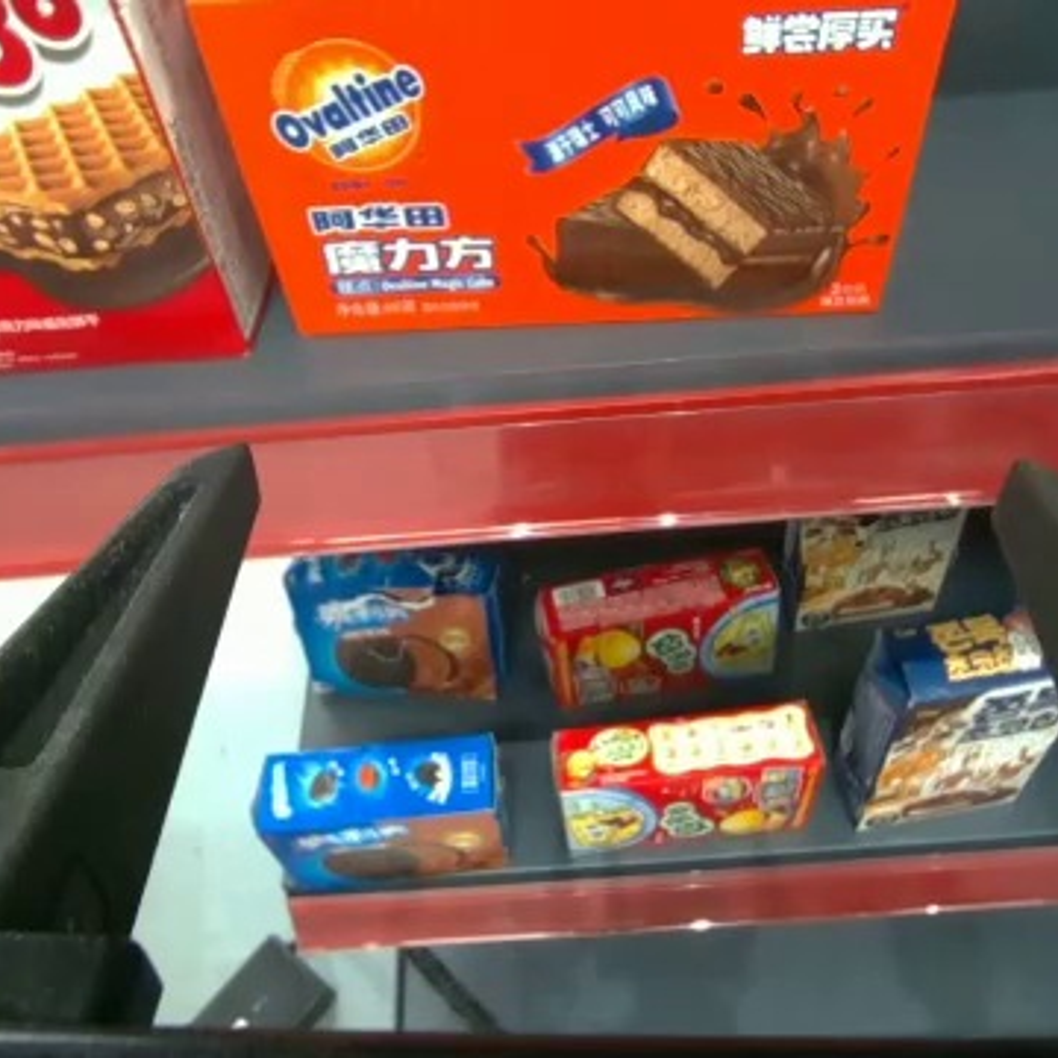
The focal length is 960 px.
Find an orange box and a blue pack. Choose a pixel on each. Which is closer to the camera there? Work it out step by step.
Orange box: at (586, 160), depth ≈ 21.8 cm
Blue pack: at (377, 812), depth ≈ 46.7 cm
Comparison: 21.8 < 46.7
Answer: orange box
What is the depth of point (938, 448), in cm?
23.1
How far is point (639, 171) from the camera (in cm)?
22.0
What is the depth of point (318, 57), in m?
0.206
